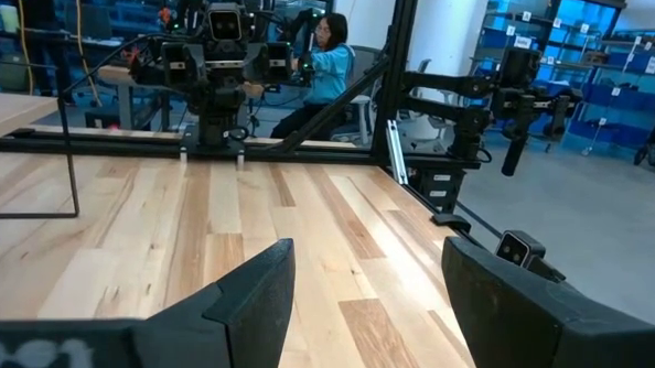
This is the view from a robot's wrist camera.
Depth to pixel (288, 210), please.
About 54.9 cm
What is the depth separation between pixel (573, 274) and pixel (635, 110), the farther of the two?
About 238.6 cm
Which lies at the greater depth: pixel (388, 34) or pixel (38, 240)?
Pixel (388, 34)
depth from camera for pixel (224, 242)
About 44.5 cm
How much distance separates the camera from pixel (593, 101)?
About 486.0 cm
